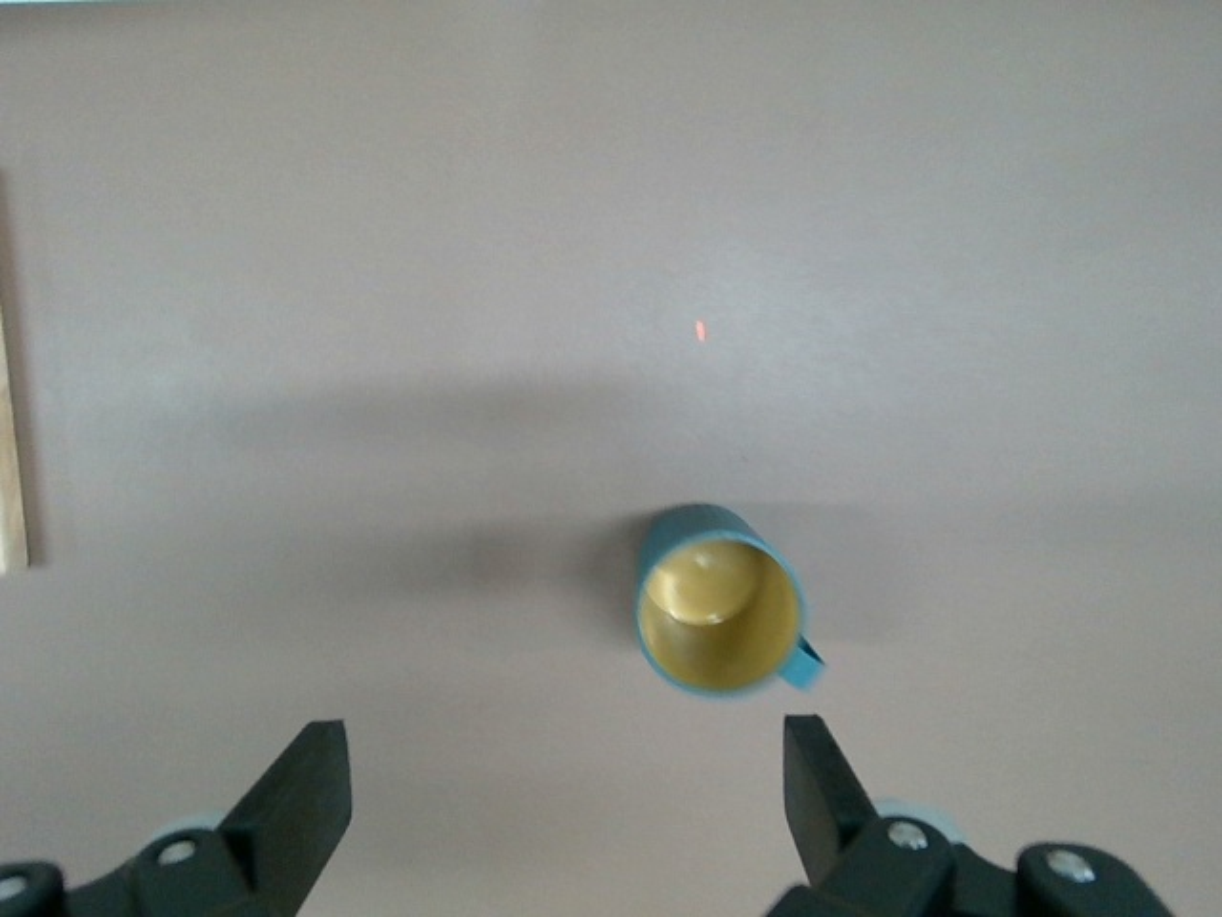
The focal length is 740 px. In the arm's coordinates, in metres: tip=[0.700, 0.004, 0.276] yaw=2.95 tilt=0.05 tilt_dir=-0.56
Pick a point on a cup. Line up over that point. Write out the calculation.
Cup: at (718, 623)
Where the gripper would land: (613, 514)
Offset right in the image: about 0.061 m
Offset up in the image: about -0.064 m
Image right, in the arm's axes = (cos(yaw), sin(yaw)) = (cos(2.95), sin(2.95)) = (-0.982, 0.190)
Image up, in the arm's axes = (-sin(yaw), cos(yaw)) = (-0.190, -0.982)
Move = offset right * image right + offset up * image up = 0.061 * (-0.982, 0.190) + (-0.064) * (-0.190, -0.982) = (-0.048, 0.074) m
New position = tip + move = (0.700, 0.004) + (-0.048, 0.074) = (0.652, 0.078) m
Distance to move = sqrt((-0.048)^2 + 0.074^2) = 0.088 m
Lined up before moving (within 0.02 m)? 0.088 >= 0.02, so no
